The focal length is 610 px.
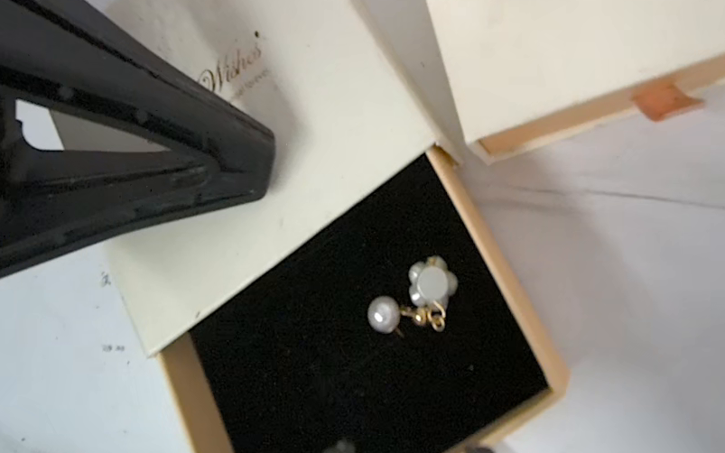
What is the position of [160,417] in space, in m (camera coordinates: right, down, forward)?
(-0.063, 0.054, 0.205)

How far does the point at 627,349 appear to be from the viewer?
159 mm

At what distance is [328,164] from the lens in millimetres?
152

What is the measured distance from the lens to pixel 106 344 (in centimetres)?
21.4

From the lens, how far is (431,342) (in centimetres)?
15.5

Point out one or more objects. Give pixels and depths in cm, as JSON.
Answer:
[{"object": "drawer", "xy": [351, 404], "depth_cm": 16.2}]

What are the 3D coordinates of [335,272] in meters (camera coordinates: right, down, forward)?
(-0.007, 0.010, 0.164)

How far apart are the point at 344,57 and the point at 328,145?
0.071 ft

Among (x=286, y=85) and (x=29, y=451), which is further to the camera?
(x=29, y=451)

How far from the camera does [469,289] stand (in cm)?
15.2

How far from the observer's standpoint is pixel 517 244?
0.557 feet

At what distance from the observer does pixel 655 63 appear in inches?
4.98

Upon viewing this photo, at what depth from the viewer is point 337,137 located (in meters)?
0.15

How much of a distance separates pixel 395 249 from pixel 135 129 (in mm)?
68

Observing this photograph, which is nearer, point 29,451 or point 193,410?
point 193,410

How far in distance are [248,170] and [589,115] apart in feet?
0.28

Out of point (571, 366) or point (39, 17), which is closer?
point (39, 17)

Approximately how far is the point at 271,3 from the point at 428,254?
0.246 feet
